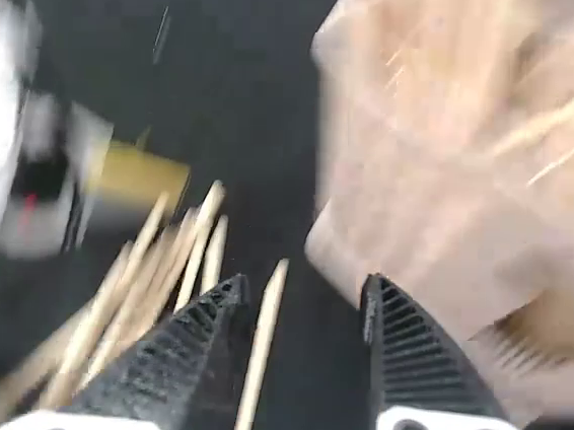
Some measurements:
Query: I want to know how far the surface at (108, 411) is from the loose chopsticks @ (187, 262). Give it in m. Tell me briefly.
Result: Taking depth into account, the surface at (108, 411) and the loose chopsticks @ (187, 262) are 0.19 m apart.
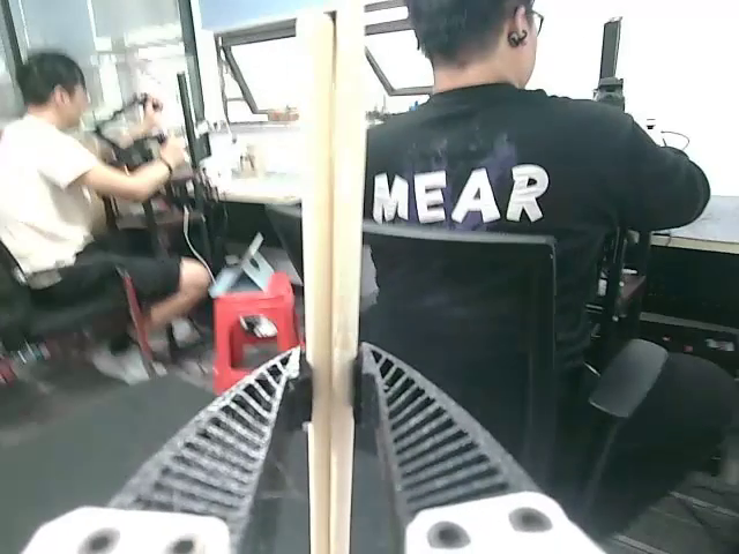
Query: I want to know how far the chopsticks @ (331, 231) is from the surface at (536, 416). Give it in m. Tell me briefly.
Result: Taking depth into account, the chopsticks @ (331, 231) and the surface at (536, 416) are 0.66 m apart.
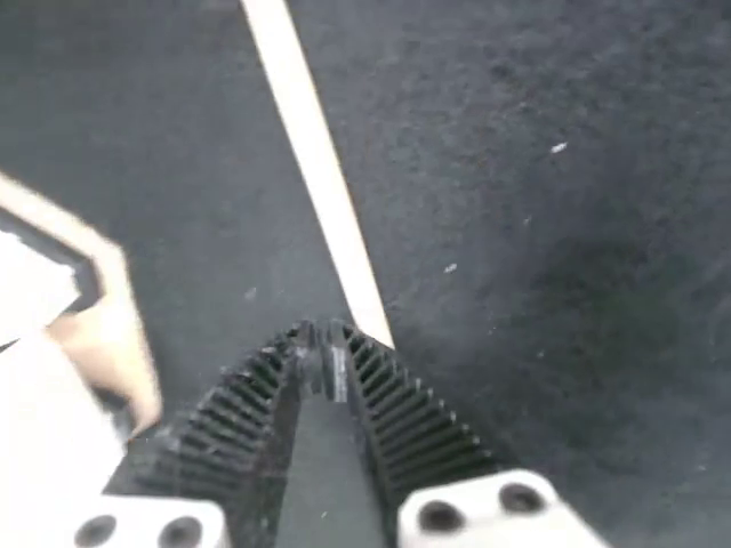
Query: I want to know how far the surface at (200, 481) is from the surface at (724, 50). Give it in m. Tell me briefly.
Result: Taking depth into account, the surface at (200, 481) and the surface at (724, 50) are 0.13 m apart.
